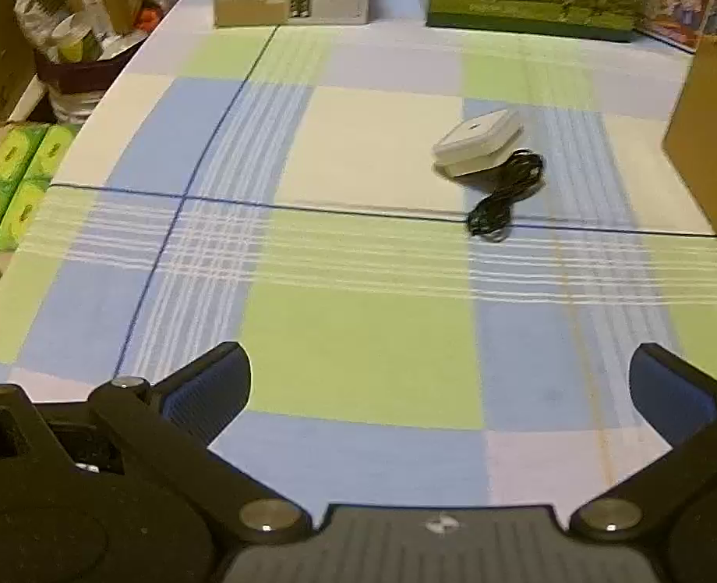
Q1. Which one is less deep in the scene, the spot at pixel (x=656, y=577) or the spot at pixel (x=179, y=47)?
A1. the spot at pixel (x=656, y=577)

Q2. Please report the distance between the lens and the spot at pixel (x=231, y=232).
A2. 41.5cm

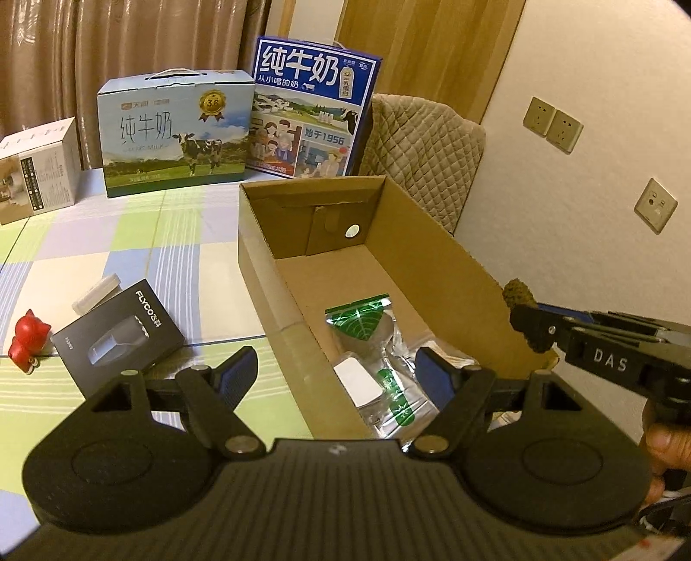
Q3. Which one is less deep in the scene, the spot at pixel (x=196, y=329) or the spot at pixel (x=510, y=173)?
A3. the spot at pixel (x=196, y=329)

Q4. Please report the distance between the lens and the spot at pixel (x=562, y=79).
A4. 54.0cm

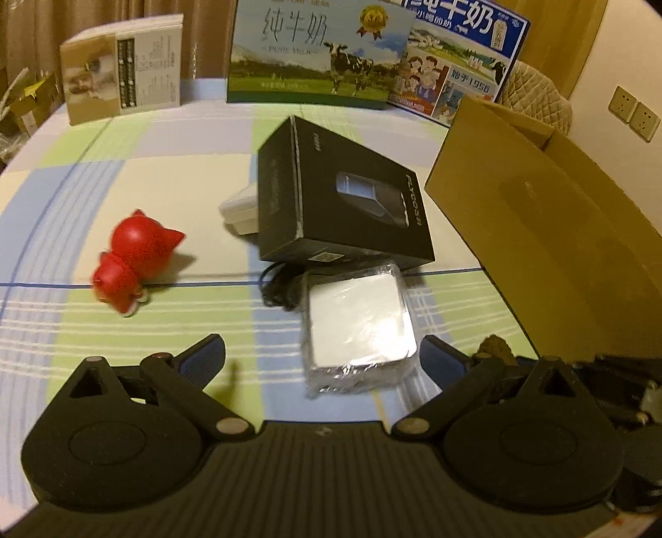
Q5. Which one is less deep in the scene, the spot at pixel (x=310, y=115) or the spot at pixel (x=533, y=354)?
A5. the spot at pixel (x=533, y=354)

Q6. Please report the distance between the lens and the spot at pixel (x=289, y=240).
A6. 15.1cm

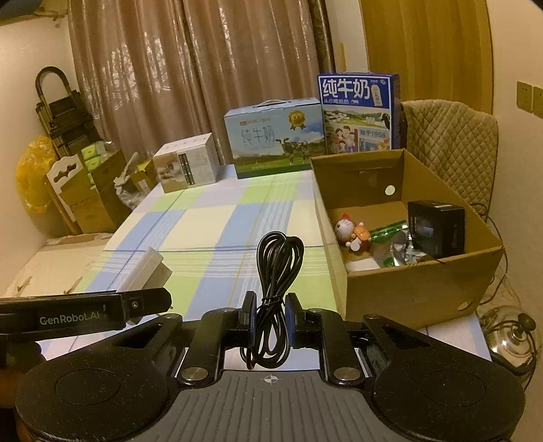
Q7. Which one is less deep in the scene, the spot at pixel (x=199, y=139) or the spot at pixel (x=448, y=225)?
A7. the spot at pixel (x=448, y=225)

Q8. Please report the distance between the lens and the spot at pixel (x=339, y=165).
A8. 51.0cm

